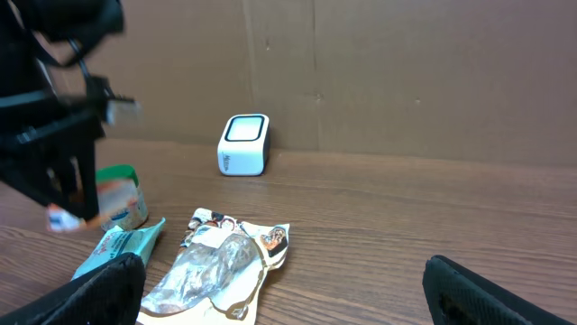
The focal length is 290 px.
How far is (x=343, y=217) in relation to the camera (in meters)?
0.426

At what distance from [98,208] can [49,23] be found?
0.163 meters

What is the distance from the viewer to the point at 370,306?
0.950 ft

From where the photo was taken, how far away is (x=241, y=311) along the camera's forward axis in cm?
28.3

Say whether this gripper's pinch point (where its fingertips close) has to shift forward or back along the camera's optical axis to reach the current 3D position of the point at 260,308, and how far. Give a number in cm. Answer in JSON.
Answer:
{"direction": "forward", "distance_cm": 20.2}

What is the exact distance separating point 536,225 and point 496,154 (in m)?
0.197

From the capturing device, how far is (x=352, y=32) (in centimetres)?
53.4

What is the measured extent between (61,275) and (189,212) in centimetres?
17.5

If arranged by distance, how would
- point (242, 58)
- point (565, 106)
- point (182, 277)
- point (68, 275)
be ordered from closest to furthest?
point (182, 277) < point (68, 275) < point (565, 106) < point (242, 58)

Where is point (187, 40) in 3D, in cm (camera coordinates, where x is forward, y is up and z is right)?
(66.0, 27.4, -22.4)

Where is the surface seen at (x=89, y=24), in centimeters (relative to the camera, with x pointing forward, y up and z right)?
(24.4, 11.5, -16.5)

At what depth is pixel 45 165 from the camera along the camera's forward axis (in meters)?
0.235

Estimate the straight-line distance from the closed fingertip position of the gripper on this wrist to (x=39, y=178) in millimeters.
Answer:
244

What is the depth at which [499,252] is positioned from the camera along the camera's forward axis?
1.116 ft

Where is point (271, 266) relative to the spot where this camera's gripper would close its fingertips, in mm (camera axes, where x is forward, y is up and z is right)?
(233, -83, -16)

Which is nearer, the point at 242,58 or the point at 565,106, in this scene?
the point at 565,106

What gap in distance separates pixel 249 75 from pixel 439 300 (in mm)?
616

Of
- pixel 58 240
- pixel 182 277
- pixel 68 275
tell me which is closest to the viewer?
pixel 182 277

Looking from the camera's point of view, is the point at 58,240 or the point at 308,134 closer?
the point at 58,240

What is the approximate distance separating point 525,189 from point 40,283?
0.691 meters

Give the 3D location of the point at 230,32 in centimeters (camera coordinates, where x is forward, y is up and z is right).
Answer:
(61.6, 27.3, -11.7)

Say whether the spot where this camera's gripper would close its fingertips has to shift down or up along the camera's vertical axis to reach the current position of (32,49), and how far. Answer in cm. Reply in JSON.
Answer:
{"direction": "up", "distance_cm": 12.3}

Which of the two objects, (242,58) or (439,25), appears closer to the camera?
(439,25)

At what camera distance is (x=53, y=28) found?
229 millimetres

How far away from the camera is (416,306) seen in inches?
11.24

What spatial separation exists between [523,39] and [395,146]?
0.860ft

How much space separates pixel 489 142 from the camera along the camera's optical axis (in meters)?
0.533
